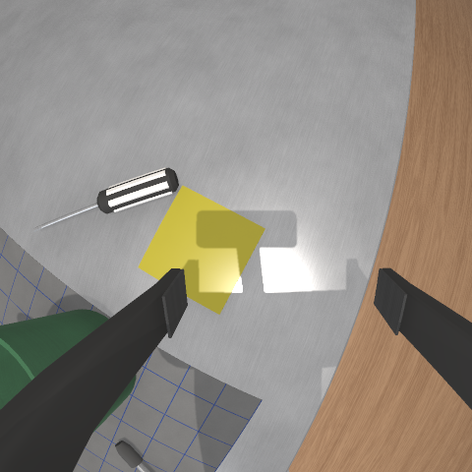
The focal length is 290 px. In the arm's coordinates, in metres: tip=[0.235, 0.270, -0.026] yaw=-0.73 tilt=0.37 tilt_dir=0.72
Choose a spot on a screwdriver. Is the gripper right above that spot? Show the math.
Screwdriver: at (129, 194)
Going straight down, the gripper lands at: (274, 283)
Gap right in the picture: about -0.097 m
Gap up in the picture: about 0.057 m
Picture right, in the arm's axes = (cos(yaw), sin(yaw)) = (cos(-0.73), sin(-0.73)) = (0.745, -0.667)
Picture up, in the arm's axes = (-sin(yaw), cos(yaw)) = (0.667, 0.745)
Move = gap right * picture right + gap up * picture up = -0.097 * (0.745, -0.667) + 0.057 * (0.667, 0.745) = (-0.034, 0.107) m
Target = tip + move = (0.235, 0.270) + (-0.034, 0.107) = (0.201, 0.377) m
Distance to move = sqrt((-0.034)^2 + 0.107^2) = 0.112 m
Lined up (within 0.02 m)? 0.112 >= 0.02, so no
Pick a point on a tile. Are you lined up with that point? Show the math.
Tile: at (203, 247)
Going straight down, the gripper lands at: (274, 283)
Gap right in the picture: about -0.048 m
Gap up in the picture: about 0.024 m
Picture right, in the arm's axes = (cos(yaw), sin(yaw)) = (cos(-0.73), sin(-0.73)) = (0.745, -0.667)
Picture up, in the arm's axes = (-sin(yaw), cos(yaw)) = (0.667, 0.745)
Move = gap right * picture right + gap up * picture up = -0.048 * (0.745, -0.667) + 0.024 * (0.667, 0.745) = (-0.020, 0.050) m
Target = tip + move = (0.235, 0.270) + (-0.020, 0.050) = (0.215, 0.320) m
Distance to move = sqrt((-0.020)^2 + 0.050^2) = 0.054 m
Lined up (within 0.02 m)? 0.054 >= 0.02, so no
